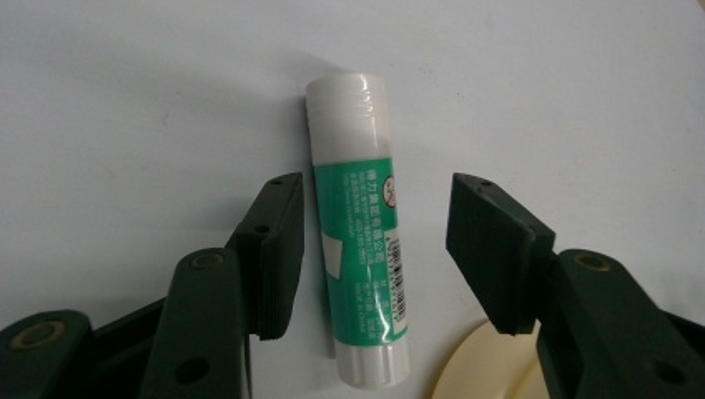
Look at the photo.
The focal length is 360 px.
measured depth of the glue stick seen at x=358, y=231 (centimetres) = 11.0
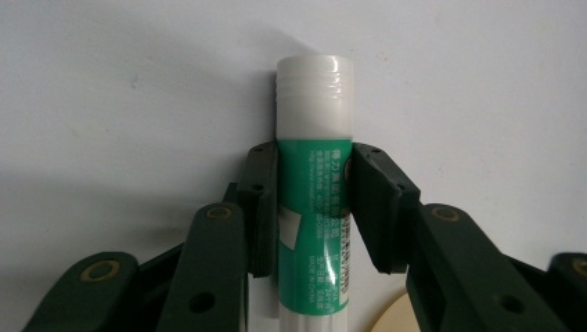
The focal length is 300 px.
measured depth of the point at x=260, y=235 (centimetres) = 7.2
